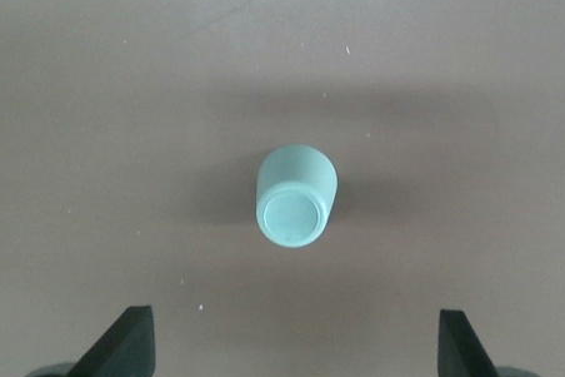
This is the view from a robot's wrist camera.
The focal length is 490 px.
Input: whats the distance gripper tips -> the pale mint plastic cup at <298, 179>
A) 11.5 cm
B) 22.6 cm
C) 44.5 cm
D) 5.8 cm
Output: B) 22.6 cm
